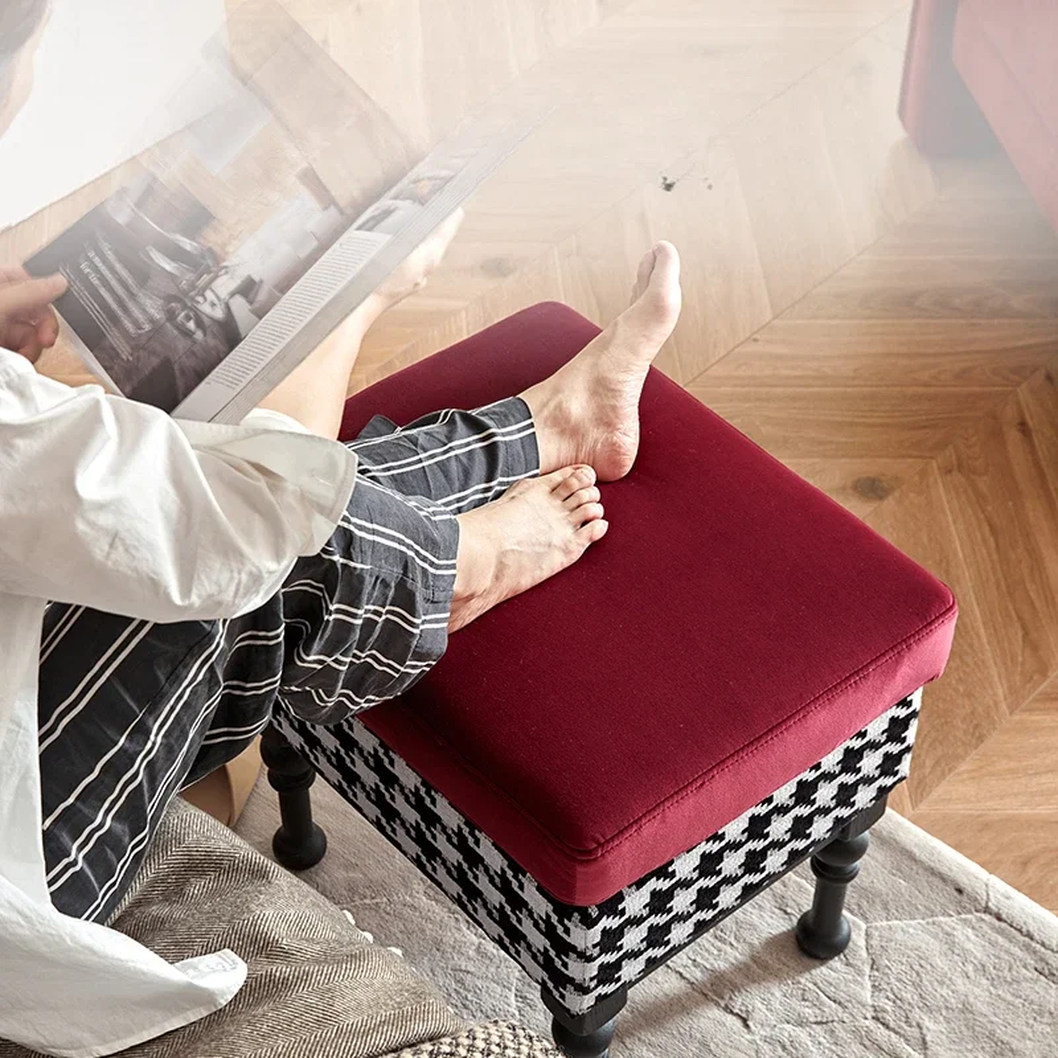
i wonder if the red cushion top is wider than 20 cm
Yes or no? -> Yes.
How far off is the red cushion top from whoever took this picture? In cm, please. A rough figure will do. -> 183 cm.
